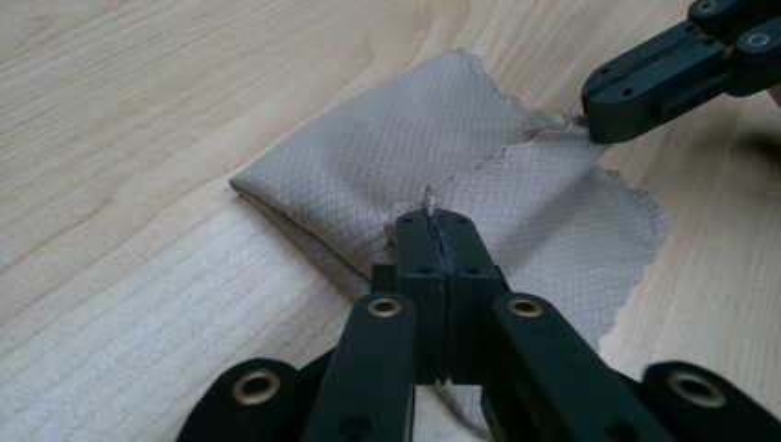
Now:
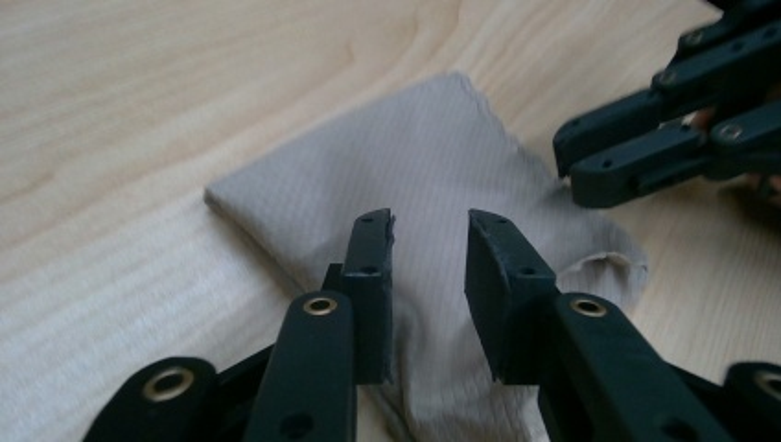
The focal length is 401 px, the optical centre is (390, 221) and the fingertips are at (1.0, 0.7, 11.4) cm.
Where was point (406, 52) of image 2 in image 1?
[423, 44]
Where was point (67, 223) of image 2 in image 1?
[131, 242]
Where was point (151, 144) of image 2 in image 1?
[196, 160]
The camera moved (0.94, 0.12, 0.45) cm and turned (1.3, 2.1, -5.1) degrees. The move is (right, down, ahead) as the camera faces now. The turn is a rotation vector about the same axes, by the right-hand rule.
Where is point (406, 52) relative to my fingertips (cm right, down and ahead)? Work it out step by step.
In image 1: (423, 44)
Lens distortion: small
With the camera's turn undone = (423, 44) rotated by (-1.3, -2.1, 5.1) degrees = (423, 58)
Shift in x = 423 - 406 = 17 px
Pixels from centre = 423 - 390 = 33 px
Depth = (focal length * move right - pixels from centre * move ahead) / shift = (401 * 0.94 - 33 * 0.45) / 17 = (376.94 - 14.85) / 17 = 362.09 / 17 = 21.3 cm
Right of the camera = (x - centre x) * depth / focal length = (406 - 390) * 21.3 / 401 = 0.8 cm
Down from the camera = (y - centre y) * depth / focal length = (52 - 221) * 21.3 / 401 = -9.0 cm
From the fingertips = (right, down, depth) - fingertips = (0.8, -9.0, 21.3) - (1.0, 0.7, 11.4) = (-0.2, -9.7, 9.9) cm
Between the fingers? no
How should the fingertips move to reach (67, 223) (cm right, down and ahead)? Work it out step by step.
In image 1: (131, 242)
Lens distortion: small
With the camera's turn undone = (131, 242) rotated by (-1.3, -2.1, 5.1) degrees = (108, 227)
Shift in x = 108 - 67 = 41 px
Pixels from centre = 108 - 390 = -282 px
Depth = (focal length * move right - pixels from centre * move ahead) / shift = (401 * 0.94 - (-282) * 0.45) / 41 = (376.94 - (-126.9)) / 41 = 503.84 / 41 = 12.3 cm
Right of the camera = (x - centre x) * depth / focal length = (67 - 390) * 12.3 / 401 = -9.9 cm
Down from the camera = (y - centre y) * depth / focal length = (223 - 221) * 12.3 / 401 = 0.1 cm
From the fingertips = (right, down, depth) - fingertips = (-9.9, 0.1, 12.3) - (1.0, 0.7, 11.4) = (-10.9, -0.6, 0.9) cm
Between the fingers? no
